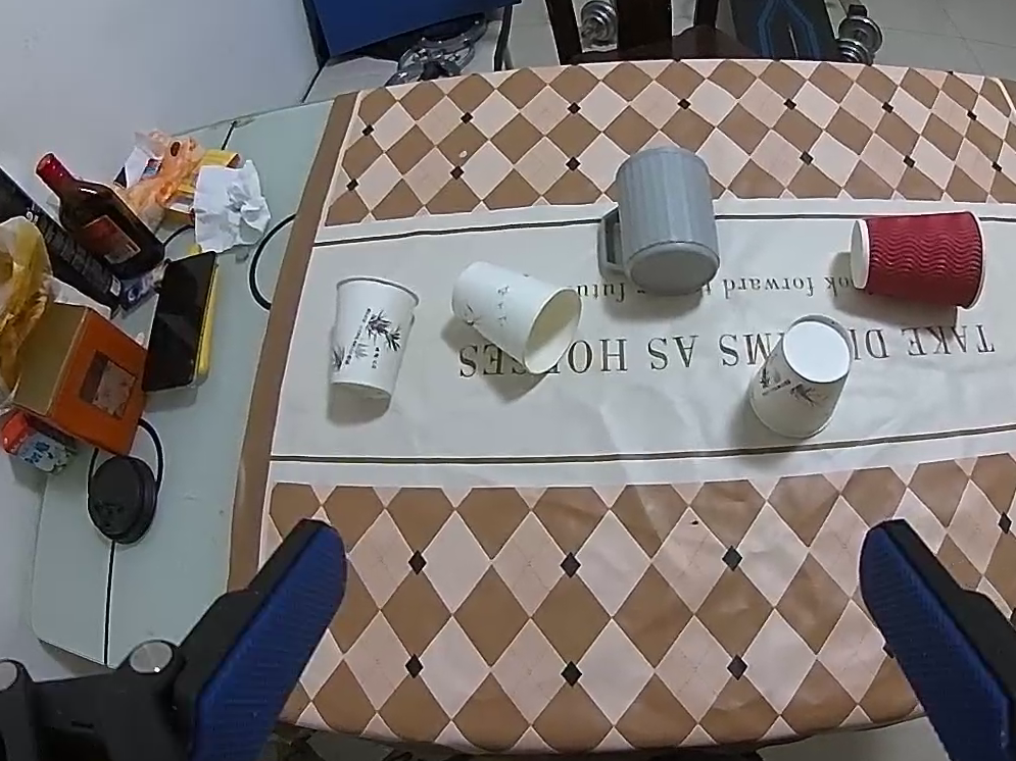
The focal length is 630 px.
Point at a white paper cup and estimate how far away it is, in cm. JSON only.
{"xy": [523, 314], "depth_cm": 46.6}
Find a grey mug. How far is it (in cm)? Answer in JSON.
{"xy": [659, 236], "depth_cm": 48.2}
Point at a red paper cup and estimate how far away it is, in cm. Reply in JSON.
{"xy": [920, 259], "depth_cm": 47.1}
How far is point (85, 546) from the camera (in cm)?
45.8
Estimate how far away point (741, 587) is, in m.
0.429
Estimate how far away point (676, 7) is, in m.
1.700
